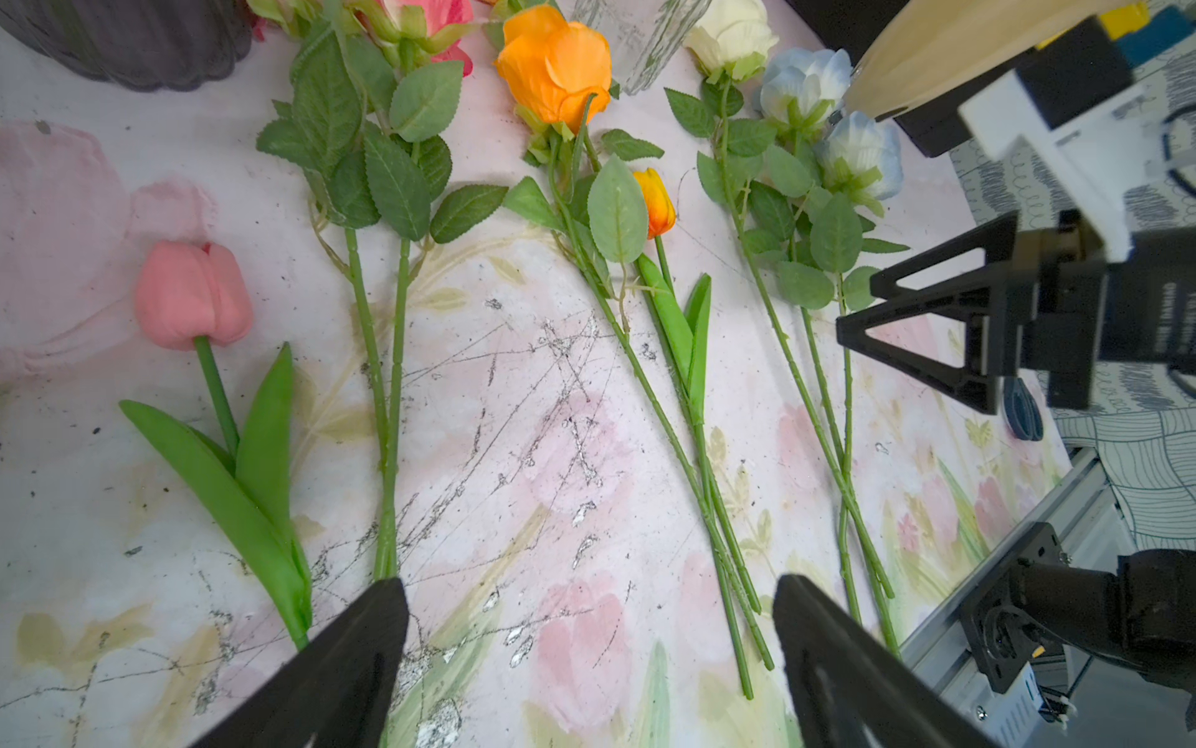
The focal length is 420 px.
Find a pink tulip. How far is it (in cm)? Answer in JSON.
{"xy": [194, 294], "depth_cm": 16.9}
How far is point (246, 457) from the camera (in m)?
0.18
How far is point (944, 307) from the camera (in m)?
0.20
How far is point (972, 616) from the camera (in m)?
0.36
